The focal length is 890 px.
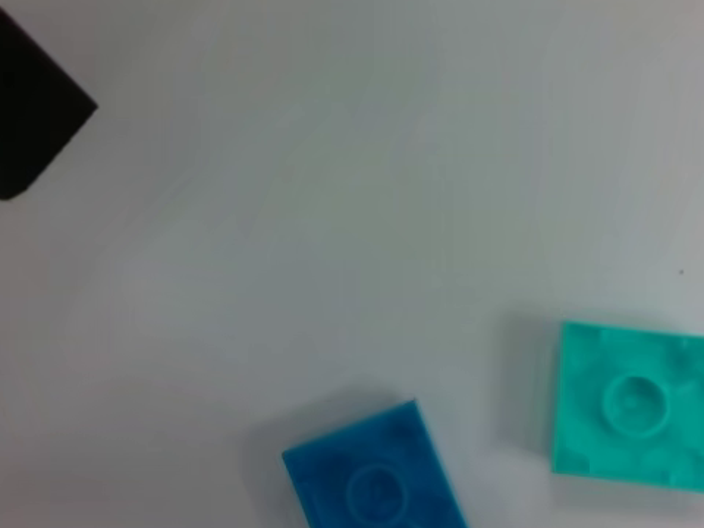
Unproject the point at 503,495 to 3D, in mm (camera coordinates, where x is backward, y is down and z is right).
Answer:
(-200, 51, 33)

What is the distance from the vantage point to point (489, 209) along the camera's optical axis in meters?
0.203

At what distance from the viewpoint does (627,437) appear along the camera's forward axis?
7.43 inches

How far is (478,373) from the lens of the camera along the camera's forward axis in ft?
0.663

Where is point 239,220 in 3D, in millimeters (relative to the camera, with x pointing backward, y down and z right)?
(-210, -10, -26)

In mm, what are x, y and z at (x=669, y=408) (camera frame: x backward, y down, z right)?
(-188, 30, 65)

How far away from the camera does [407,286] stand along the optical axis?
0.205 metres

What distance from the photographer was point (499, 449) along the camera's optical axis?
0.201 meters

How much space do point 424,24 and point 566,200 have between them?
0.171ft

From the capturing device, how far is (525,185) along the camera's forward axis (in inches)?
7.98

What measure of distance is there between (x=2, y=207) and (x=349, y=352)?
0.092 m

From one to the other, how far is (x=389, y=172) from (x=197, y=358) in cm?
6.3

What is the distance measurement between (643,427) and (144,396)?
111mm

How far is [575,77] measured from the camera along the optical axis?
20.3cm

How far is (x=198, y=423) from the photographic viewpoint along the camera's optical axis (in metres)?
0.208

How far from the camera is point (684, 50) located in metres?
0.200

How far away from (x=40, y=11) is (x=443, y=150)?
0.105 meters

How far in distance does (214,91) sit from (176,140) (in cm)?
1.5
